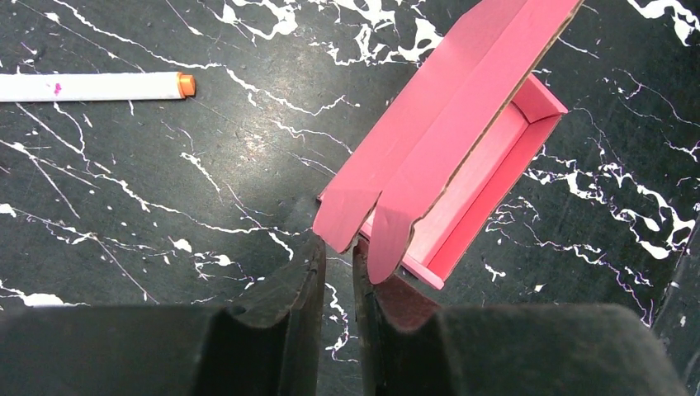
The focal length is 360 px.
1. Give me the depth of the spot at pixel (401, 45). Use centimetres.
20.8 cm
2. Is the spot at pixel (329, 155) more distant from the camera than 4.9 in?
Yes
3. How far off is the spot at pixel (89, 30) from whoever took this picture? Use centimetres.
17.5 cm
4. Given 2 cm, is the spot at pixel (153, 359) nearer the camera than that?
No
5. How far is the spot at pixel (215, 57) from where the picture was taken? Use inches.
7.4 in
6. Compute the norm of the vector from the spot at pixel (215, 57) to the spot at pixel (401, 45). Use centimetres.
10.5 cm
